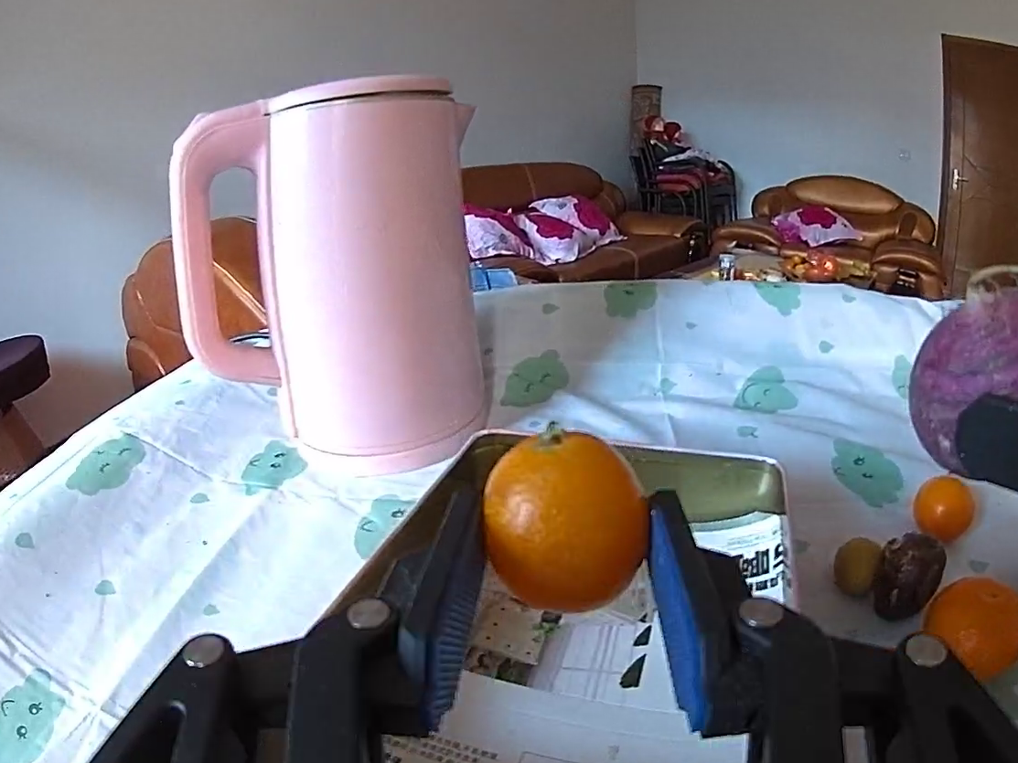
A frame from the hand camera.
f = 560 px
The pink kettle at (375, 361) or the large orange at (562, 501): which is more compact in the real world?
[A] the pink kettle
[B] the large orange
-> B
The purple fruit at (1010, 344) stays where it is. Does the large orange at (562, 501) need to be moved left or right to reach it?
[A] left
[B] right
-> B
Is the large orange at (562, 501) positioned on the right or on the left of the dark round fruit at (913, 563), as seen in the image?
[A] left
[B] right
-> A
